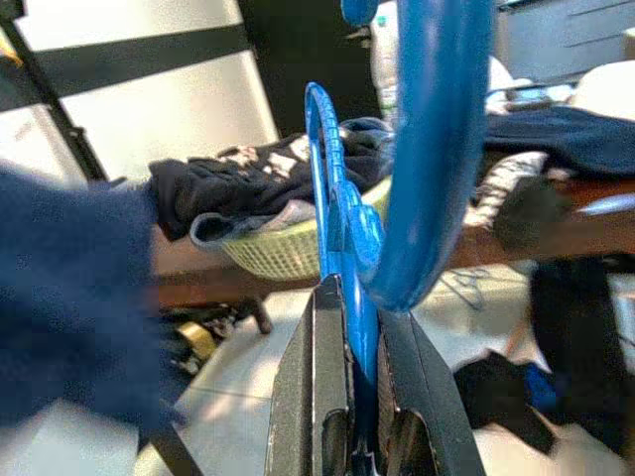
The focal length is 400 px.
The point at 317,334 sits 8 cm from the camera.
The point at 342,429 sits 6 cm from the camera.
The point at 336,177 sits 11 cm from the camera.
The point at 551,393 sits 91 cm from the camera.
